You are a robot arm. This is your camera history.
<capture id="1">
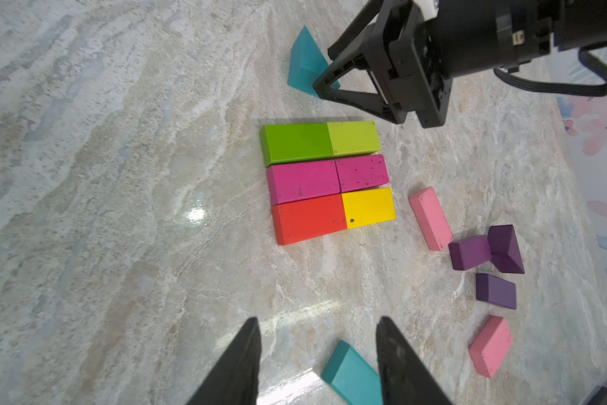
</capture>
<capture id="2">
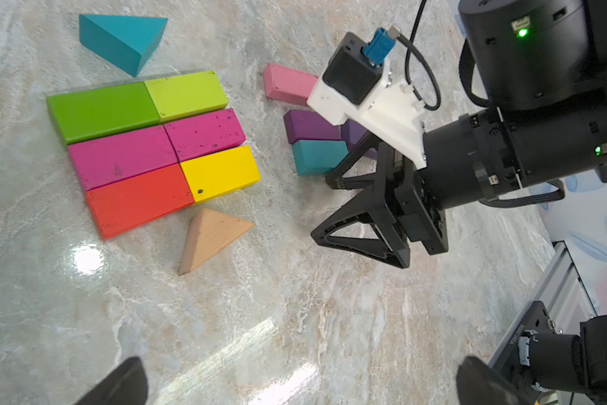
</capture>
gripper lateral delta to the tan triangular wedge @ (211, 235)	63 millimetres to the left.
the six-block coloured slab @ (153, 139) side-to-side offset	106 millimetres to the left.
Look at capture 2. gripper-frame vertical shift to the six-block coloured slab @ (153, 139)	10 millimetres up.
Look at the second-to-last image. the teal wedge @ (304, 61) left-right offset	13 millimetres to the left.
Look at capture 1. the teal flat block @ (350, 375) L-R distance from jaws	24 millimetres to the right.
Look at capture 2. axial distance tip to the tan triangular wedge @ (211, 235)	120 millimetres.
